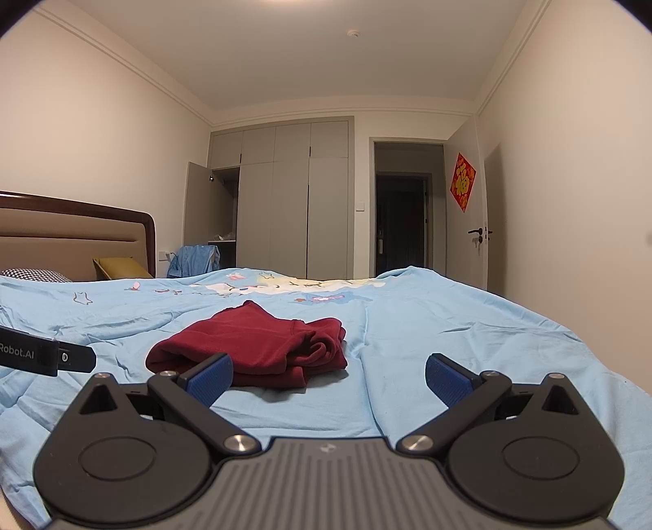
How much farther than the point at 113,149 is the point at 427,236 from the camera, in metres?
2.45
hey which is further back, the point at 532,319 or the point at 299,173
point at 299,173
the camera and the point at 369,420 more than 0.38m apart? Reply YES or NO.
NO
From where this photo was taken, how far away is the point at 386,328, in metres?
0.60
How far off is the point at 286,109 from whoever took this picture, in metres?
3.17
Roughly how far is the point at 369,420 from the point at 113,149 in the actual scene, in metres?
2.76
